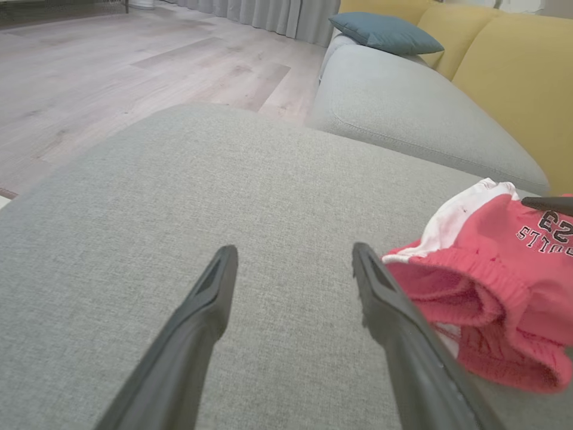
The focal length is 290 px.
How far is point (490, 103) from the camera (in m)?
1.030
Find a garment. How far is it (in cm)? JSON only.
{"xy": [504, 278], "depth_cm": 14.5}
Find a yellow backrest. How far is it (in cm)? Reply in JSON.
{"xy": [570, 79], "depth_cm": 71.3}
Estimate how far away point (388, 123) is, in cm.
61.6
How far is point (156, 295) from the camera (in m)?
0.181
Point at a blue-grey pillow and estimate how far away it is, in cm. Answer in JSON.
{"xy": [381, 31], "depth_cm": 143.3}
